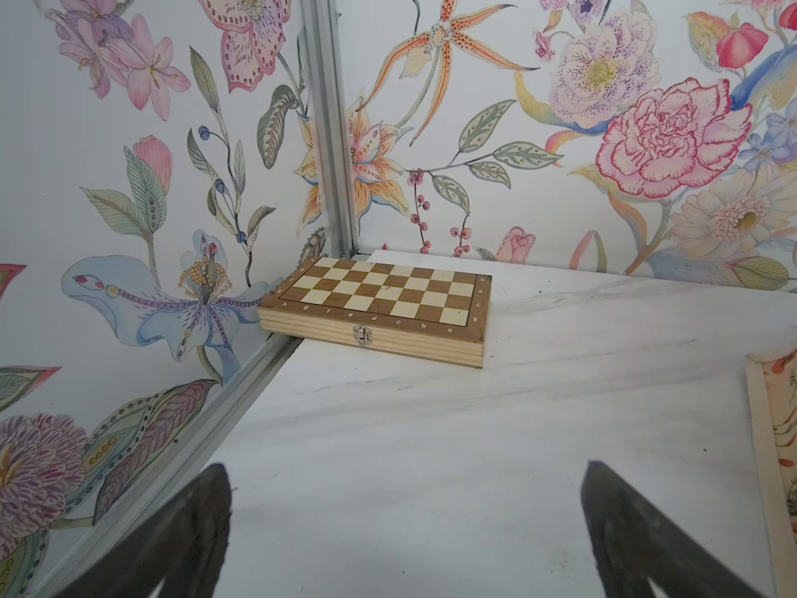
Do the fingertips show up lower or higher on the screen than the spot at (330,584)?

higher

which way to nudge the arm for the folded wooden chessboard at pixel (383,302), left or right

left

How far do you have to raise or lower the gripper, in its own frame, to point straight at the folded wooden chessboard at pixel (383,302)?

10.3 centimetres down

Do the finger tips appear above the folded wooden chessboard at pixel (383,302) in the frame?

no

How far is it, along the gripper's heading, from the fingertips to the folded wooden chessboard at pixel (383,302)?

27.0 centimetres

